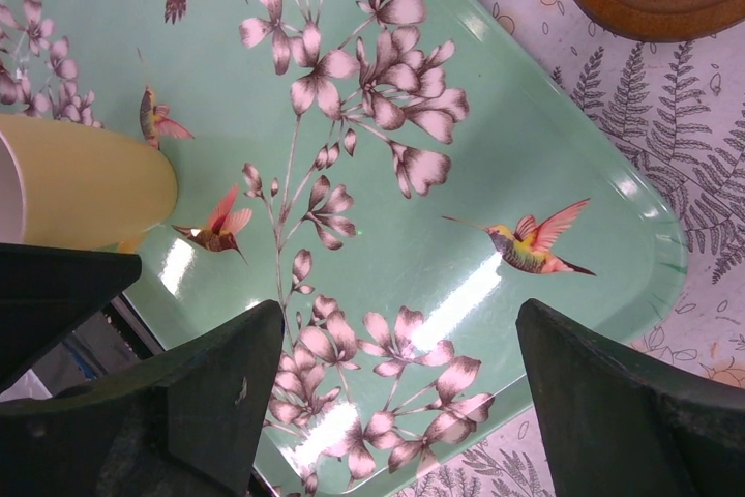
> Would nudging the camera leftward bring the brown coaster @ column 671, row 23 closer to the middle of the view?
No.
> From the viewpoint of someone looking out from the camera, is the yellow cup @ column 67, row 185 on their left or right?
Left.
